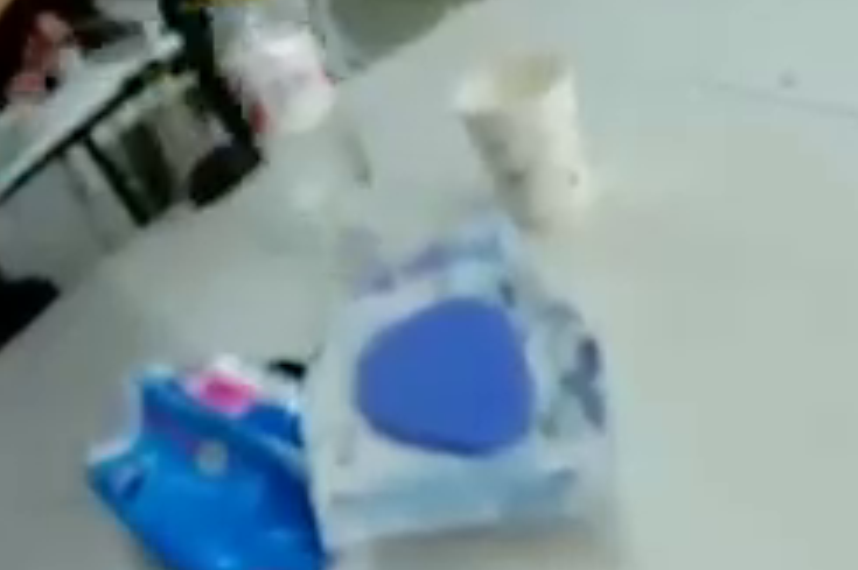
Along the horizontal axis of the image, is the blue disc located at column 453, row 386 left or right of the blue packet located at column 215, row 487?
right

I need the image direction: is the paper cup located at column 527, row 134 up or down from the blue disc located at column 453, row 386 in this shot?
up

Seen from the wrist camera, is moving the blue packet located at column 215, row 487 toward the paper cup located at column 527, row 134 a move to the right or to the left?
right

